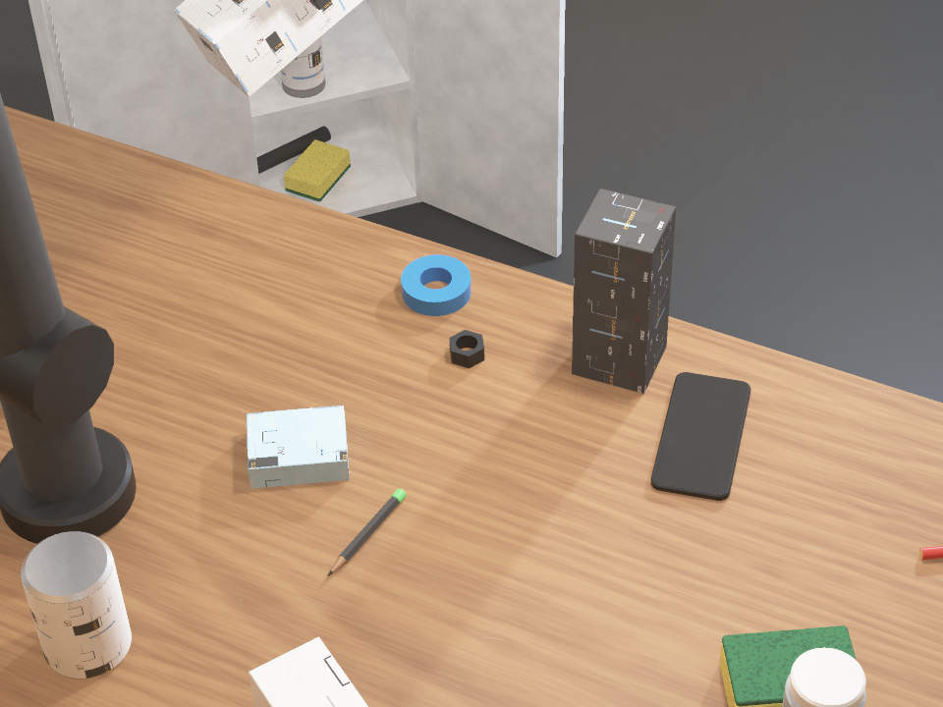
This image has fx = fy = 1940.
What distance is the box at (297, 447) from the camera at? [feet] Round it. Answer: ~6 feet
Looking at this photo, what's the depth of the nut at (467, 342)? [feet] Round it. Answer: ~6 feet
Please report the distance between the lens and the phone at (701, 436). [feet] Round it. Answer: ~6 feet
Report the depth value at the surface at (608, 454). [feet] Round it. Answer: ~6 feet
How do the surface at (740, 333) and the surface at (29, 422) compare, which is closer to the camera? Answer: the surface at (29, 422)
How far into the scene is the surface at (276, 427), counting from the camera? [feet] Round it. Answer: ~6 feet
